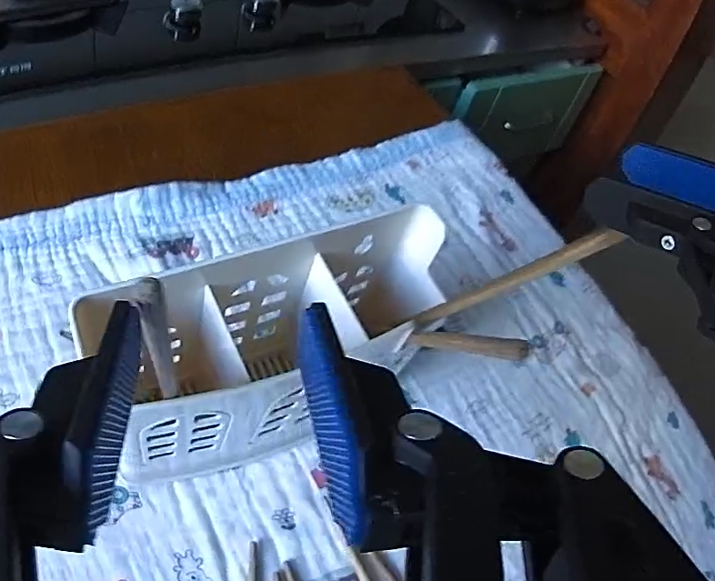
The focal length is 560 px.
pixel <587, 142> camera range: 1116 millimetres
d(pixel <553, 215>, pixel <587, 142>): 210 millimetres
shallower of pixel <60, 230> and pixel <266, 288>: Pixel <266, 288>
deeper object, pixel <104, 190> vs pixel <553, 215>: Pixel <553, 215>
depth at pixel <97, 174>: 441 millimetres
estimated depth of pixel <598, 377>: 461 millimetres
straight-line distance pixel <598, 377> to pixel <60, 230>: 466 millimetres
